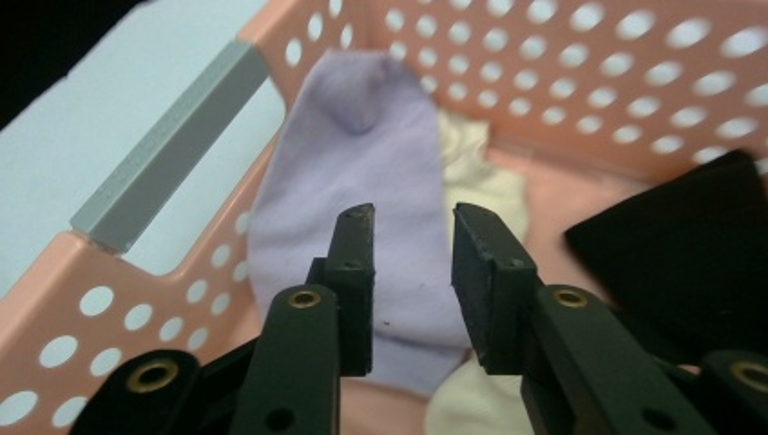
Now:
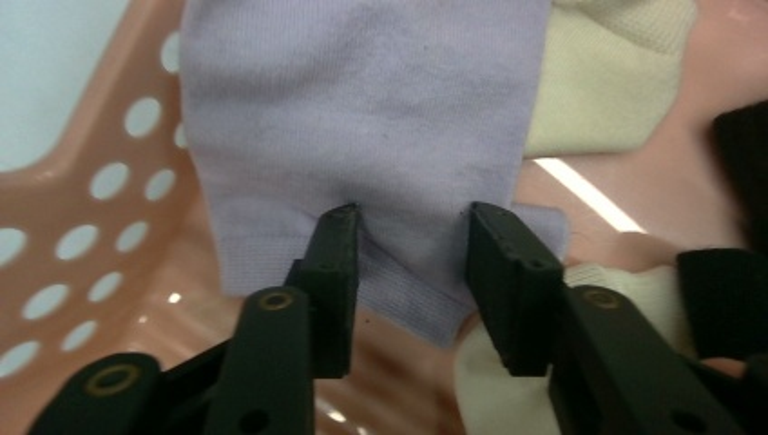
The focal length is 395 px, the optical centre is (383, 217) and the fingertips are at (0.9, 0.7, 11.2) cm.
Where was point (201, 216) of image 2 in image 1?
[248, 327]
